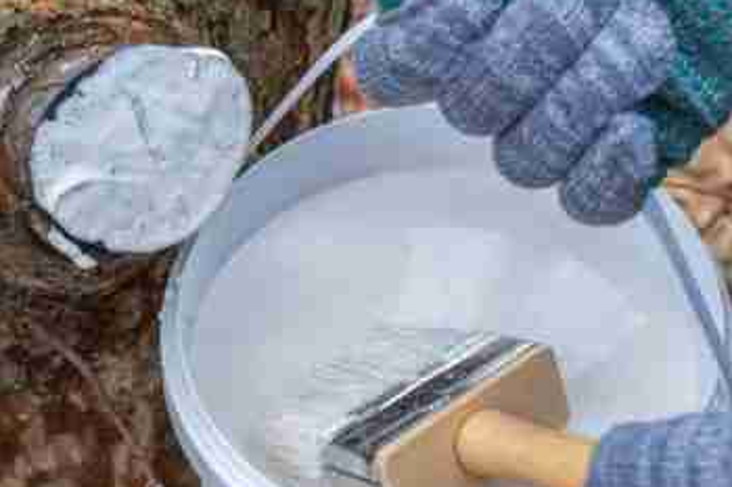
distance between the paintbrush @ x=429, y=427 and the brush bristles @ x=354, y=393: 1.6 inches
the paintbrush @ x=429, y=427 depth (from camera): 30.5 inches
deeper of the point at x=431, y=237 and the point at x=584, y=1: the point at x=431, y=237
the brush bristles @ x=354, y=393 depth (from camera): 31.7 inches
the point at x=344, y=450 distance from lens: 30.7 inches
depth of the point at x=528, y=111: 30.5 inches
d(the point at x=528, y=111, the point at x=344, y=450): 5.0 inches
